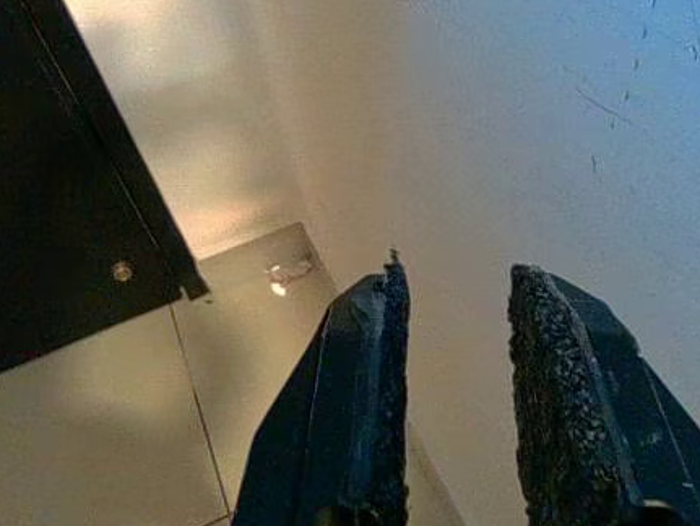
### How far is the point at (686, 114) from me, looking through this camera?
approx. 18.3 centimetres

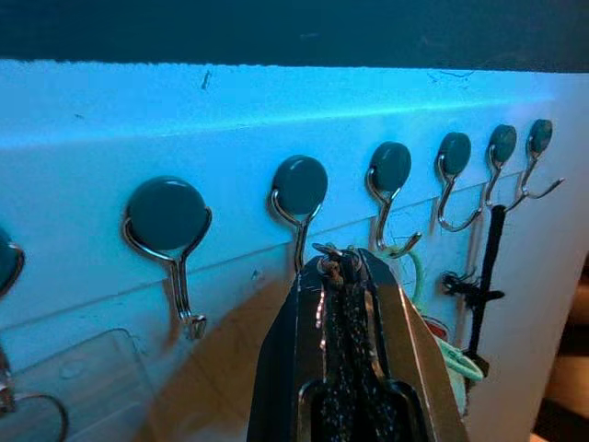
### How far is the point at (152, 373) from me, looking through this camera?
approx. 10.9 centimetres

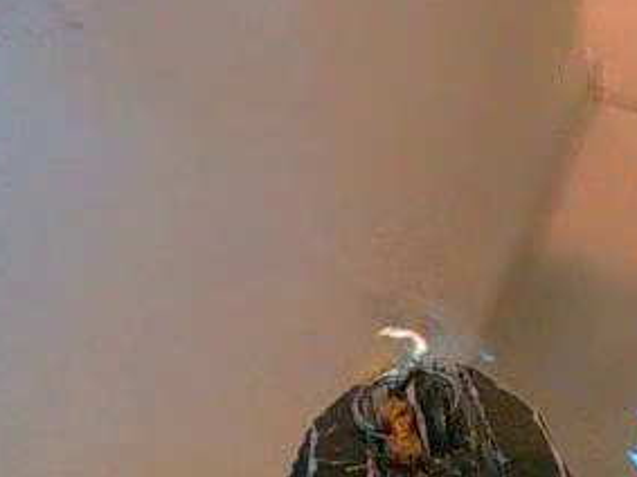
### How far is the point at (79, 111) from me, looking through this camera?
approx. 24.6 centimetres

